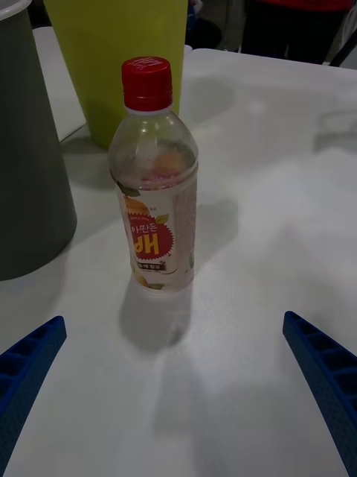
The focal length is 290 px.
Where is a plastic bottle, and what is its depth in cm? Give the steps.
Pixel: (153, 179)
Edge pixels: (115, 185), (196, 185)
Size in the image = 196 − 115 = 81 px
Real size ≈ 6.1 cm
Depth = focal length × real size ÷ size in the image = 290 × 6.1 ÷ 81 = 21.8 cm
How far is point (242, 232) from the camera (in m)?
0.363
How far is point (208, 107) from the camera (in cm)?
57.9
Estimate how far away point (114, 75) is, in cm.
38.7
